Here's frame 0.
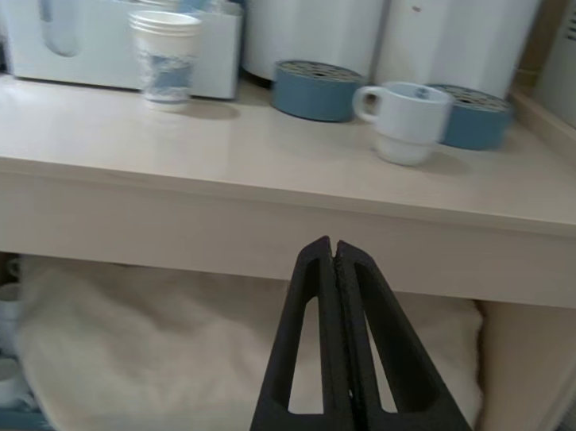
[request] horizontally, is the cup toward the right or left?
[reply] Right.
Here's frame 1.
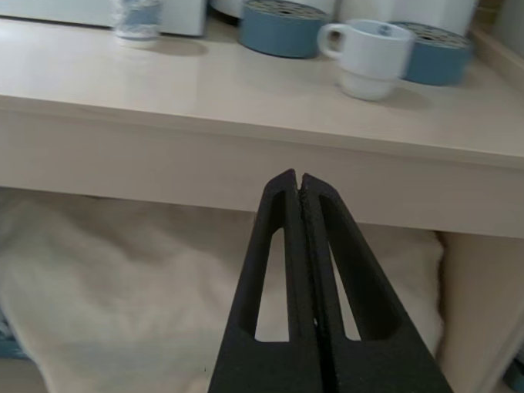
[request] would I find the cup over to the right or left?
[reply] Right.
